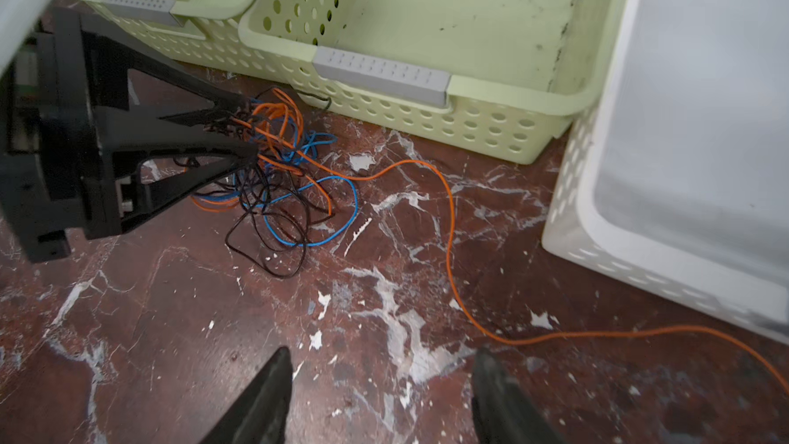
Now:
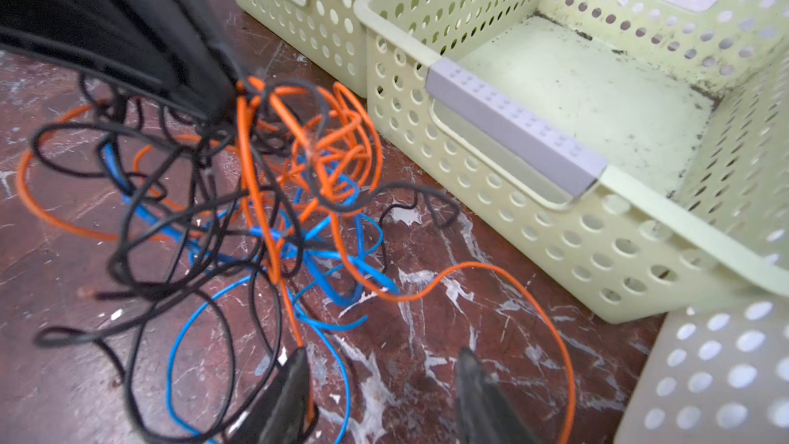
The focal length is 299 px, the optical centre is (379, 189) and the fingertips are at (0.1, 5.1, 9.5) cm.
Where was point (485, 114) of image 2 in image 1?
[362, 78]
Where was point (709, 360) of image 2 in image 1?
[574, 164]
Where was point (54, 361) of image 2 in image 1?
[193, 365]
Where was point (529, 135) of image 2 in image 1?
[394, 81]
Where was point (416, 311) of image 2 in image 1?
[393, 226]
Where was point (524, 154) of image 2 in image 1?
[401, 92]
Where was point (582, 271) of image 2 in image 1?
[490, 141]
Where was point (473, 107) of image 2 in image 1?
[353, 76]
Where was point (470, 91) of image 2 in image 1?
[345, 67]
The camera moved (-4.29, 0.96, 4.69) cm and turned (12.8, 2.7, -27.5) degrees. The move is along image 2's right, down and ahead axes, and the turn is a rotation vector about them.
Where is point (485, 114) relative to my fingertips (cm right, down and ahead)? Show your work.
Match in image 1: (362, 78)
Lens distortion: small
Without the rotation = (362, 78) rotated by (-12.8, -2.7, 27.5) degrees = (385, 148)
Disparity in x = 385 − 485 = -100 px
Pixels from centre = 385 − 379 = 6 px
Depth = (focal length × move right − pixels from centre × move ahead) ÷ disparity = (299 × (-4.29) − 6 × 4.69) ÷ (-100) = (-1282.71 − 28.14) ÷ (-100) = -1310.85 ÷ (-100) = 13.1 cm
Right of the camera ≈ 4.6 cm
Down from the camera ≈ -3.1 cm
Offset = (right, down, depth) − fingertips = (4.6, -3.1, 13.1) − (0.1, 5.1, 9.5) = (4.5, -8.2, 3.6) cm
Between the fingers? no
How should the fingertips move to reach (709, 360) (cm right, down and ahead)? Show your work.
Match in image 1: (574, 164)
Lens distortion: small
Without the rotation = (574, 164) rotated by (-12.8, -2.7, 27.5) degrees = (536, 320)
Disparity in x = 536 − 709 = -173 px
Pixels from centre = 536 − 379 = 157 px
Depth = (focal length × move right − pixels from centre × move ahead) ÷ disparity = (299 × (-4.29) − 157 × 4.69) ÷ (-173) = (-1282.71 − 736.33) ÷ (-173) = -2019.04 ÷ (-173) = 11.7 cm
Right of the camera ≈ 13.0 cm
Down from the camera ≈ 6.3 cm
Offset = (right, down, depth) − fingertips = (13.0, 6.3, 11.7) − (0.1, 5.1, 9.5) = (12.9, 1.2, 2.2) cm
Between the fingers? no
